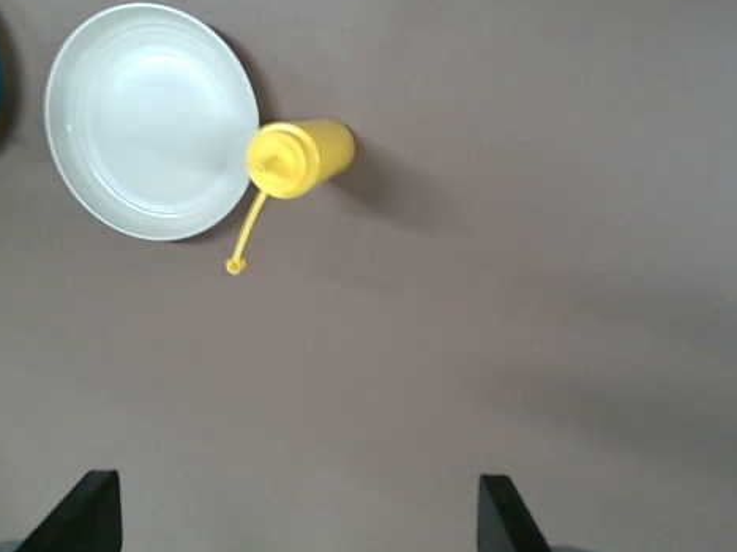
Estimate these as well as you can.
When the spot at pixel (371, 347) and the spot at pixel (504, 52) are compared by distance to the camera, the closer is the spot at pixel (504, 52).
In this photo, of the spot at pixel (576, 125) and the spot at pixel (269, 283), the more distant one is the spot at pixel (269, 283).
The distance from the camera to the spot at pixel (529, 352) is 532 millimetres.
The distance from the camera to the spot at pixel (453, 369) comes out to 548 millimetres.
